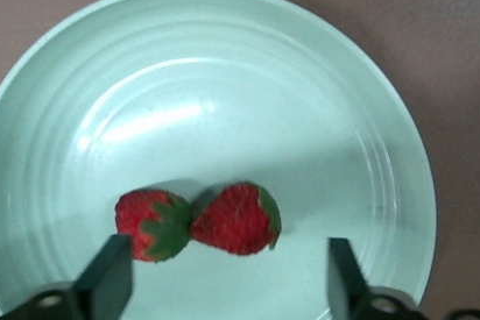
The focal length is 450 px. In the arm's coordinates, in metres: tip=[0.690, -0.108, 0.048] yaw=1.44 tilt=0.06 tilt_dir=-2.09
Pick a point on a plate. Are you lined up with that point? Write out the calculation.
Plate: at (46, 120)
Going straight down, the gripper lands at: (236, 246)
Gap right in the picture ~ -0.087 m
Gap up in the picture ~ 0.052 m
Picture right, in the arm's axes = (cos(yaw), sin(yaw)) = (cos(1.44), sin(1.44)) = (0.130, 0.991)
Picture up, in the arm's axes = (-sin(yaw), cos(yaw)) = (-0.991, 0.130)
Move = gap right * picture right + gap up * picture up = -0.087 * (0.130, 0.991) + 0.052 * (-0.991, 0.130) = (-0.063, -0.079) m
Target = tip + move = (0.690, -0.108) + (-0.063, -0.079) = (0.627, -0.187) m
Length of the move = sqrt((-0.063)**2 + (-0.079)**2) = 0.101 m
Lined up (within 0.02 m)? 0.101 >= 0.02, so no
